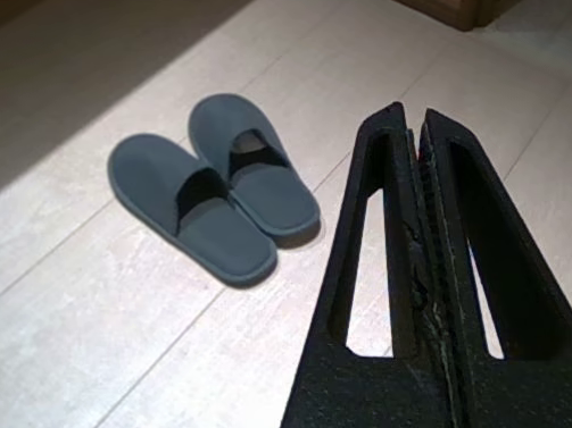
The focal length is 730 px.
Relative to the camera, is point (85,97) nearer than point (94,338)?
Answer:
no
Which of point (229,235) and point (379,63) is at the greater distance from the camera?
Answer:
point (379,63)
Estimate how far point (229,235) lies from point (379,63) in the physical scene. (in inches) Just the number.
Answer:
16.2
Estimate the true distance between point (88,36) and point (85,97). (in inches) Just the number.
Answer:
5.5
Along the viewing direction, how far away is point (405,65), in inches? Just the number.
Answer:
44.9
What's the distance between point (94,338) and point (152,326), in inches? Just the number.
Answer:
2.5
is the camera less than 20 in away from point (152,326)
Answer:
no
Does point (88,36) fall at a range of less than 20 in from the camera?
Answer:
no
